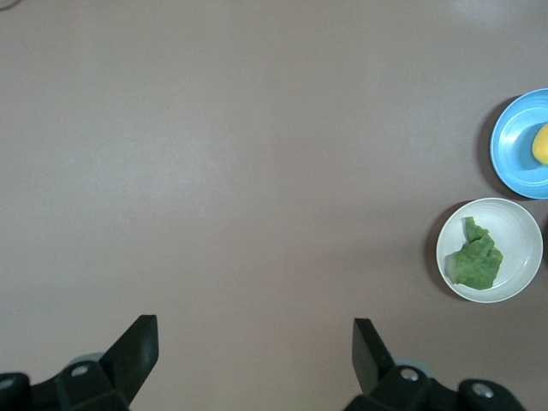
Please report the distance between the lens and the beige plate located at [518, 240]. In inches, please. 24.7 in
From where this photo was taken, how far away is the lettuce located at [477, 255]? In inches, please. 23.9 in
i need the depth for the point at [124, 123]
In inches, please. 24.1 in
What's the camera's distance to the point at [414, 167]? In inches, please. 24.4 in
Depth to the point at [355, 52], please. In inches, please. 23.7 in
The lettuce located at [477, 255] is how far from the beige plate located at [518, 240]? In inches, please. 3.8 in
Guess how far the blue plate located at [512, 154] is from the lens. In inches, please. 24.0 in
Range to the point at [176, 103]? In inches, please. 24.0 in
